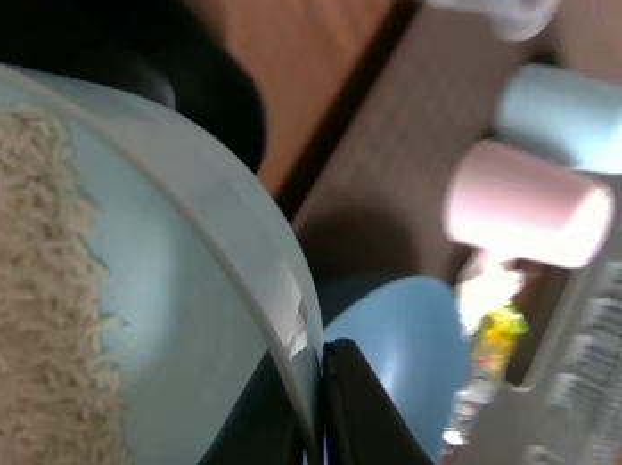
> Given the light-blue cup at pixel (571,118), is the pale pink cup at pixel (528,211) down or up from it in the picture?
Down
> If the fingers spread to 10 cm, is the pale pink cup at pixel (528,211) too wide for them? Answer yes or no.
No
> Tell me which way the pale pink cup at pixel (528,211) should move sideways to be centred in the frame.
Left
